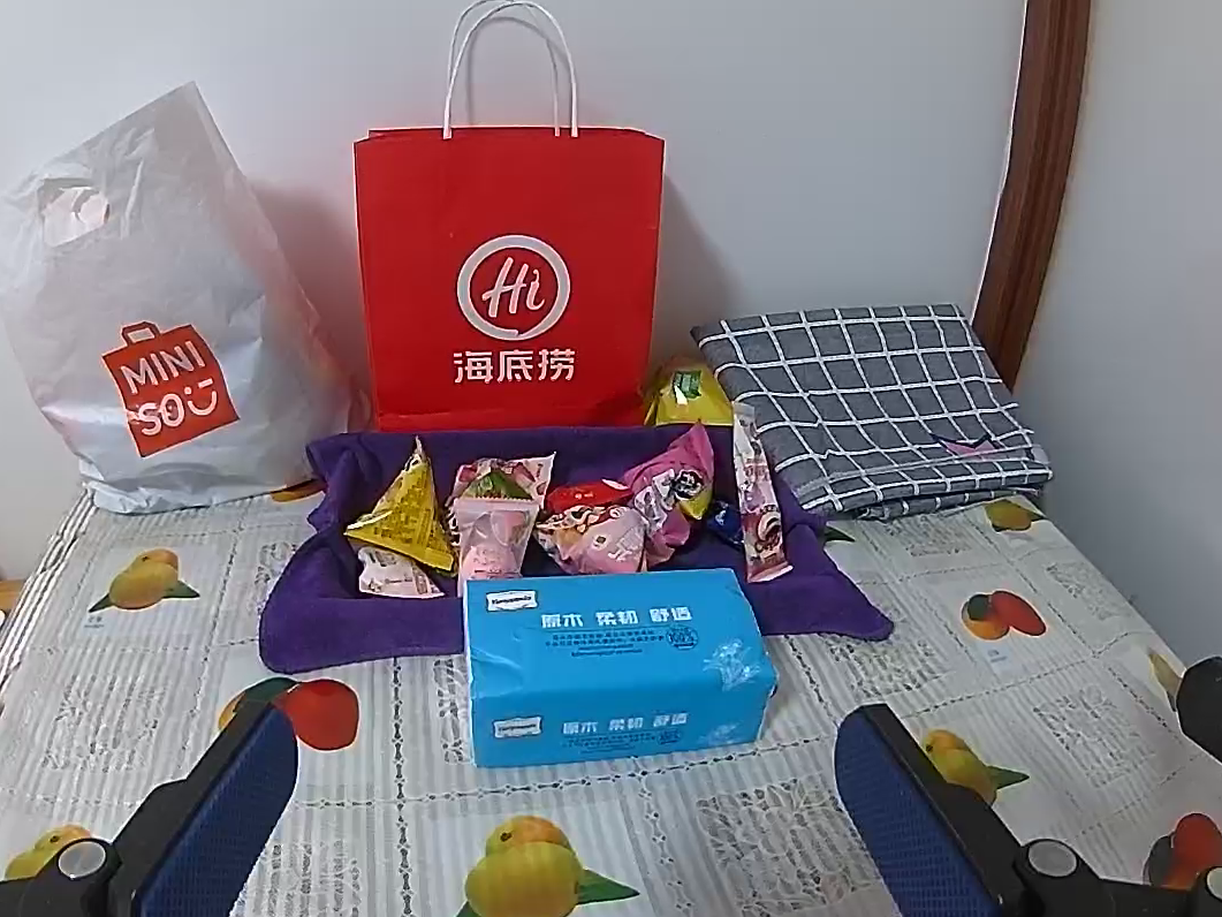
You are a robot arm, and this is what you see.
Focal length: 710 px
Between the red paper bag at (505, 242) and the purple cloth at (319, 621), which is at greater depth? the red paper bag
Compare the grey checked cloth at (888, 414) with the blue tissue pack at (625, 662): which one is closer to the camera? the blue tissue pack
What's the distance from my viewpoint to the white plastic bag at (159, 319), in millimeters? ~421 mm
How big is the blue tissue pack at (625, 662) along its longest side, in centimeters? ~14.8 cm
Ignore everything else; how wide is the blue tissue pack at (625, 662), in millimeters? ~98 mm
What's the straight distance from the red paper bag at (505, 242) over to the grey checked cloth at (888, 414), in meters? ~0.388 m
